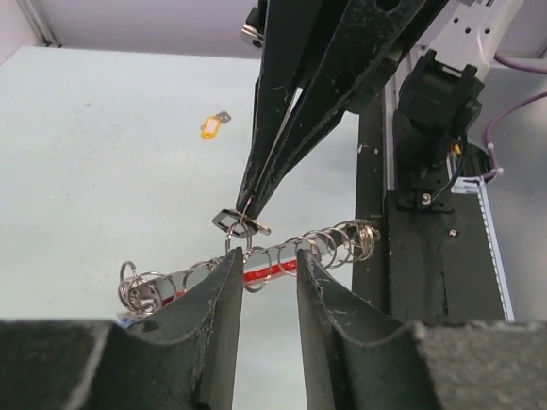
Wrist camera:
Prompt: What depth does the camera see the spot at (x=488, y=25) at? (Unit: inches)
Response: That's 14.8 inches.

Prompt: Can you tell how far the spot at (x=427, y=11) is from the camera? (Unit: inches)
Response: The spot at (x=427, y=11) sits about 5.3 inches away.

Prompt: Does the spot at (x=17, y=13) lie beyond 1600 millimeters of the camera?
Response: no

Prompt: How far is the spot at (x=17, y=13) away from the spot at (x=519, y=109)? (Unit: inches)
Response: ~38.1 inches

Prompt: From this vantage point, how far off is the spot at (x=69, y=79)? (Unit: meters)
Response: About 0.691 meters.

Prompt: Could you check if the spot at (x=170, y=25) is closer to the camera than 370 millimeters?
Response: no

